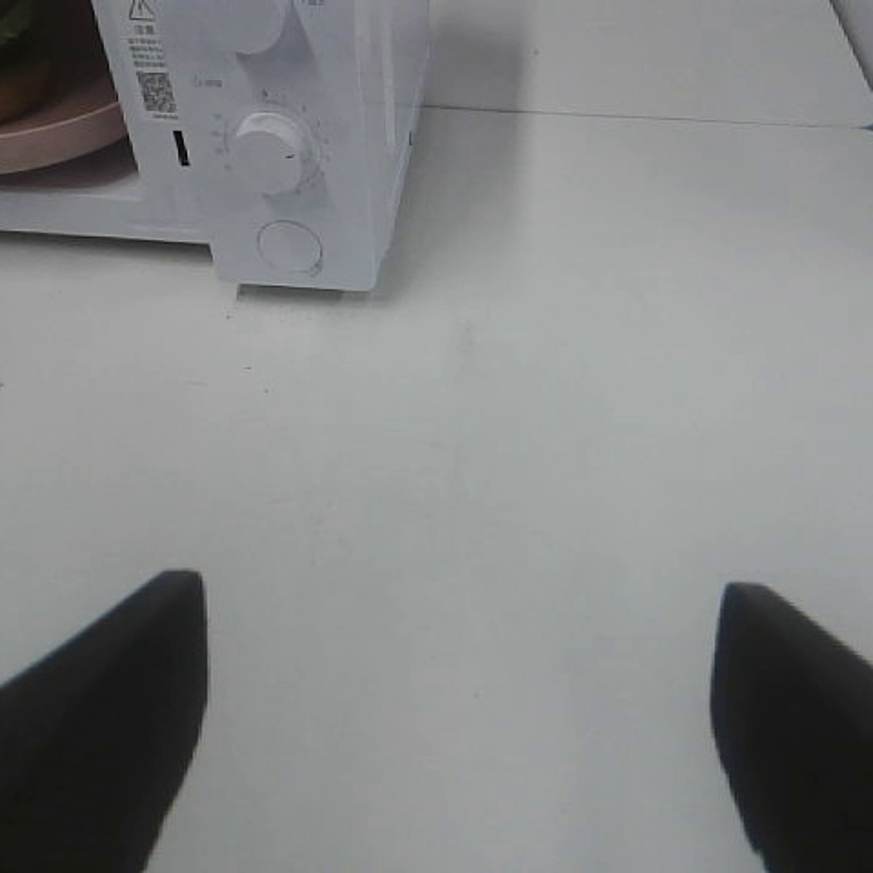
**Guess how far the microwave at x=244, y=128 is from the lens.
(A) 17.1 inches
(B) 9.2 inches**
A

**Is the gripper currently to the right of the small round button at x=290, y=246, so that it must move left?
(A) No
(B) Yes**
B

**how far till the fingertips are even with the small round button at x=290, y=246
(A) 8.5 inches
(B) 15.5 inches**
B

